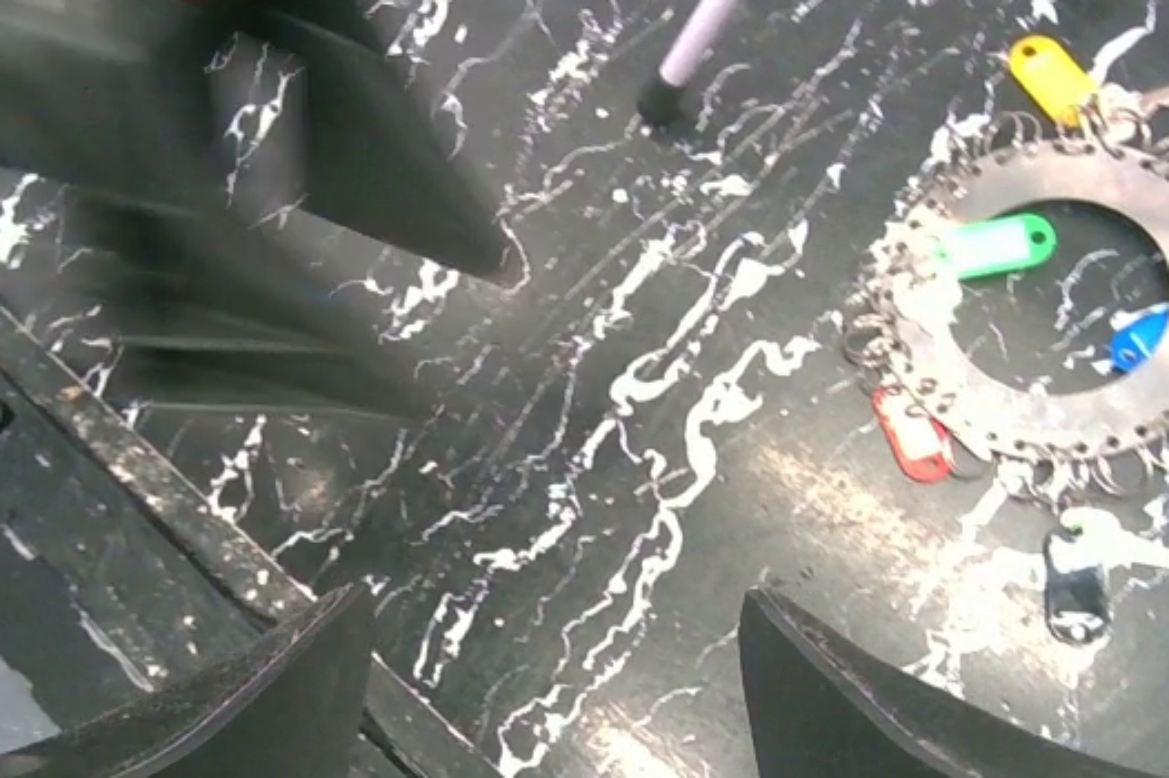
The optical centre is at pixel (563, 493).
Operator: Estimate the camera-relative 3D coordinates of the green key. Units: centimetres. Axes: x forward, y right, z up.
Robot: (36.8, 19.4, 10.7)
